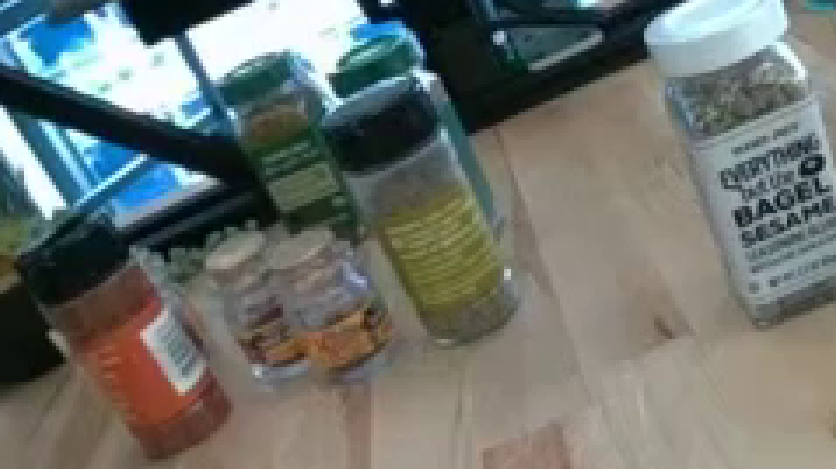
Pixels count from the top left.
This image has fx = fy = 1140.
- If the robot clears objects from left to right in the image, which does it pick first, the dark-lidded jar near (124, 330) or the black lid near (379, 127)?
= the dark-lidded jar
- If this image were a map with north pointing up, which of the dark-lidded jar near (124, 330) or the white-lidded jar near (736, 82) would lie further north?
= the white-lidded jar
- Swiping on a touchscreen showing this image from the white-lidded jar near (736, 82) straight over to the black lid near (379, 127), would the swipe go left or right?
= left
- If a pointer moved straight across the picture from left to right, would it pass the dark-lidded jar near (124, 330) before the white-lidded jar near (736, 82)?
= yes
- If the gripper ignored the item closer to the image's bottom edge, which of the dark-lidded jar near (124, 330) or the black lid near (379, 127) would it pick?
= the black lid
